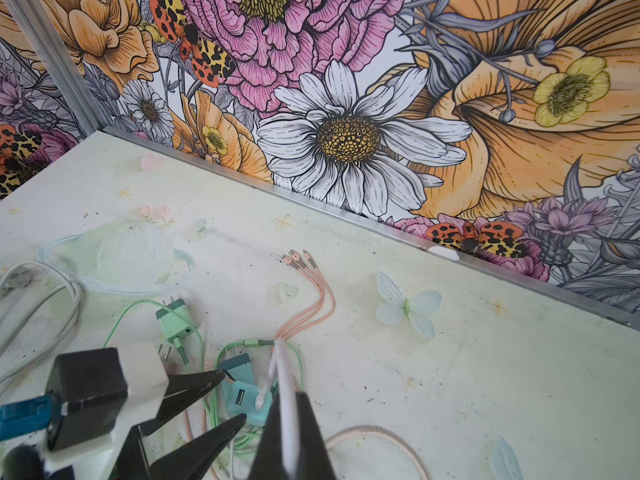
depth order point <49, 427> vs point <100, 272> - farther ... Point <100, 272>
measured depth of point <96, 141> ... 583 millimeters
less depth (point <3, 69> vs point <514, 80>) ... Point <514, 80>
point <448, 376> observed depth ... 384 millimeters
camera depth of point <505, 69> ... 330 millimeters
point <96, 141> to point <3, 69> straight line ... 170 millimeters
